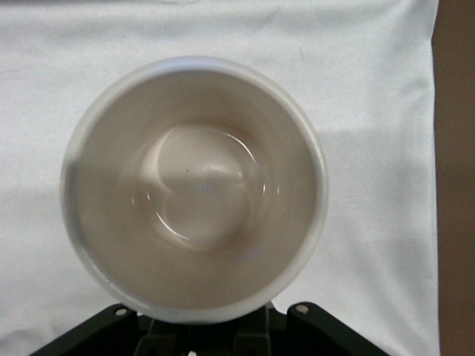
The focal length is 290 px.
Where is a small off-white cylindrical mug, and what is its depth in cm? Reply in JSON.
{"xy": [194, 176], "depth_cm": 18.2}
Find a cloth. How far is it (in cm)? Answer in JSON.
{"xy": [352, 59], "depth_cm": 25.6}
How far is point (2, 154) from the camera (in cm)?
26.2
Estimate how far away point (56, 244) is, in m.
0.263
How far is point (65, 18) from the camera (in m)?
0.258
